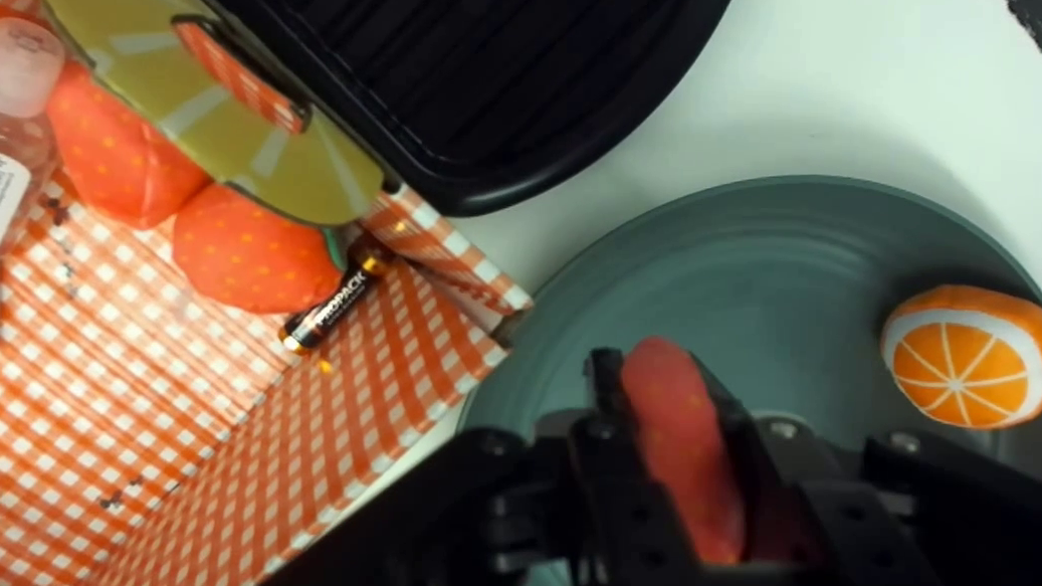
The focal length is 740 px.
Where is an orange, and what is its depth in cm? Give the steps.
Position in the image: (976, 359)
Endpoints: (958, 426), (990, 290)
Apparent span = √((990 - 958)² + (426 - 290)²) = 140 px
Real span ≈ 5.1 cm
Depth = focal length · real span / apparent span = 740 · 5.1 / 140 = 27.0 cm
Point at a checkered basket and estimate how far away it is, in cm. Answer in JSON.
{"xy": [282, 472], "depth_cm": 23.4}
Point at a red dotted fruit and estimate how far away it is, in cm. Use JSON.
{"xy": [678, 423], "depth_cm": 13.6}
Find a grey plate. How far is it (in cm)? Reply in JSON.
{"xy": [764, 273], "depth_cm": 29.0}
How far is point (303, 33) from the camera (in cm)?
26.1
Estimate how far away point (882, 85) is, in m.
0.28
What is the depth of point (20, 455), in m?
0.29
